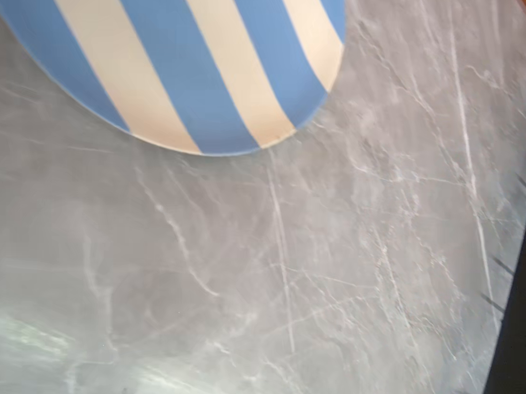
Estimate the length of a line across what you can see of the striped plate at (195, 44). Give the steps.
Actual span: about 18.0 cm
Edges: (30, 53), (342, 53)
Span in the image = 342 - 30 = 312 px
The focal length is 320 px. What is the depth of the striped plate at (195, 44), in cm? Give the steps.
Distance = focal length * actual span / span in the image = 320 * 18.0 / 312 = 18.5 cm
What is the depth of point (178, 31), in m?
0.186
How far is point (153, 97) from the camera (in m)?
0.180
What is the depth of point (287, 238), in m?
0.221
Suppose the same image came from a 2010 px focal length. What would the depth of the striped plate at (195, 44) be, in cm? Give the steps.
Distance = focal length * actual span / span in the image = 2010 * 18.0 / 312 = 116.0 cm
